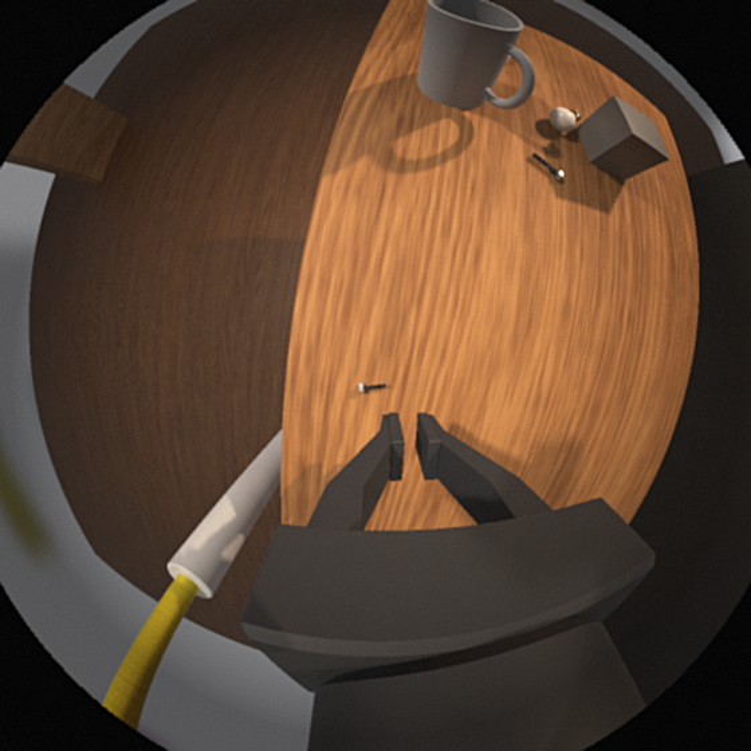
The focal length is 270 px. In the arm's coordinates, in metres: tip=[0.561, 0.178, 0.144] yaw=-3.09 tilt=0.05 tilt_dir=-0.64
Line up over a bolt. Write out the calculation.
Bolt: at (370, 386)
Where the gripper would land: (402, 403)
Gap right in the picture: about -0.023 m
Gap up in the picture: about 0.014 m
Picture right, in the arm's axes = (cos(yaw), sin(yaw)) = (cos(-3.09), sin(-3.09)) = (-0.999, -0.052)
Picture up, in the arm's axes = (-sin(yaw), cos(yaw)) = (0.052, -0.999)
Move = gap right * picture right + gap up * picture up = -0.023 * (-0.999, -0.052) + 0.014 * (0.052, -0.999) = (0.024, -0.013) m
Target = tip + move = (0.561, 0.178) + (0.024, -0.013) = (0.585, 0.165) m
Length of the move = sqrt(0.024^2 + (-0.013)^2) = 0.027 m
Lined up before moving (within 0.02 m)? 0.027 >= 0.02, so no
